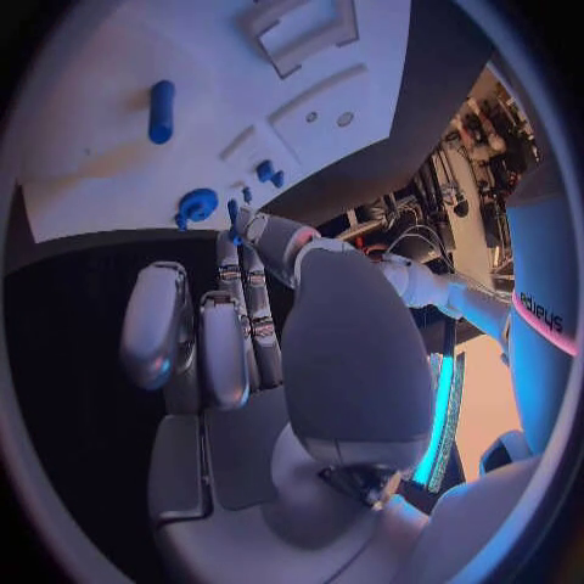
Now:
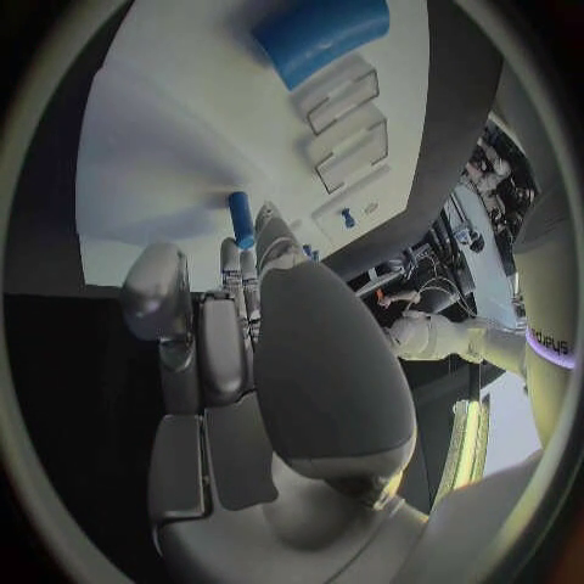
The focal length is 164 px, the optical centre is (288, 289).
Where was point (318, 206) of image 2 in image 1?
[275, 107]
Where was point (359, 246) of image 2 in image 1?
[334, 175]
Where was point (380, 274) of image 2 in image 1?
[360, 219]
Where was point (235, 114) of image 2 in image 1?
out of view
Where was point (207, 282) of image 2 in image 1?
[156, 214]
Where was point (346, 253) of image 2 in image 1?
[319, 183]
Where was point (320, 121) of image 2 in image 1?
out of view
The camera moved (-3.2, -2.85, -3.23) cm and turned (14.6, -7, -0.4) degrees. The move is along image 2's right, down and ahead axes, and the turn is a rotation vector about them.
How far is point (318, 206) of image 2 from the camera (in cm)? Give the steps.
In image 1: (275, 107)
Lens distortion: too large to triangulate
Estimated depth: about 19.5 cm
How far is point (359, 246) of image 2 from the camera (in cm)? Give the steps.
In image 1: (334, 175)
Lens distortion: too large to triangulate
Estimated depth: about 37.7 cm
